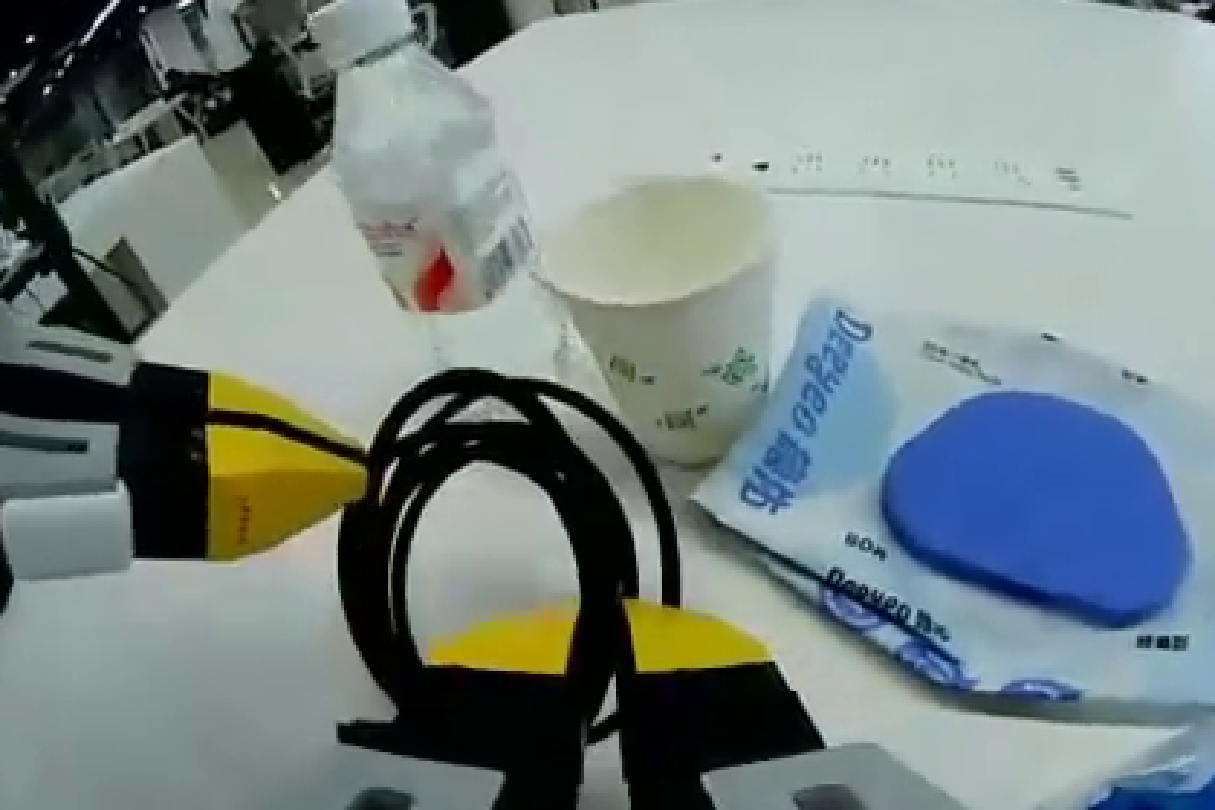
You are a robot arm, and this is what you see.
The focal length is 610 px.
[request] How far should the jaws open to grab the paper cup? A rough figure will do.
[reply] Around 3 inches
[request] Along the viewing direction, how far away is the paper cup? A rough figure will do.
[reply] Around 8 inches
